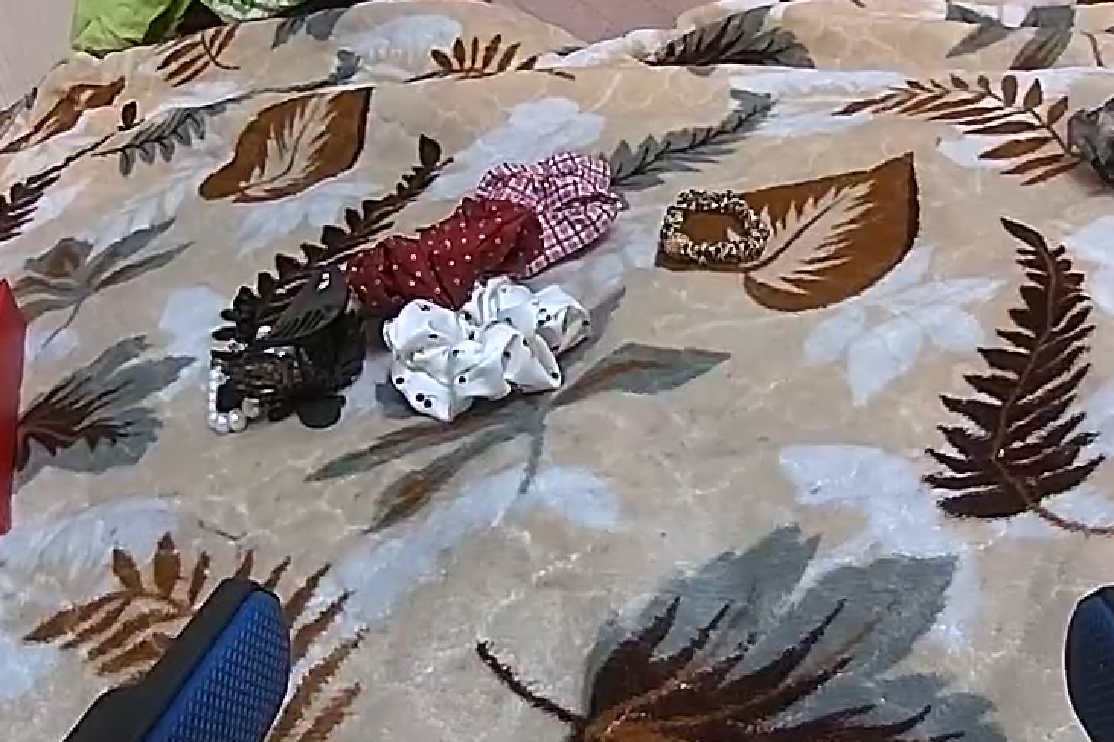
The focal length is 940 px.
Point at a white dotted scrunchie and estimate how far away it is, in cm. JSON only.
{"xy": [485, 352], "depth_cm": 36.9}
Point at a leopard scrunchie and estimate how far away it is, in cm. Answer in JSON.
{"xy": [717, 227], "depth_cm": 48.2}
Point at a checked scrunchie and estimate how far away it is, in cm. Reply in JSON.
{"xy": [569, 200], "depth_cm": 48.3}
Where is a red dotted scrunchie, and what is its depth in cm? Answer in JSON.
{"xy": [454, 246], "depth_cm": 42.2}
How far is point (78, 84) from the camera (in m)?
0.791
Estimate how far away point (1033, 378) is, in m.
0.349
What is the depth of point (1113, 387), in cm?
32.5
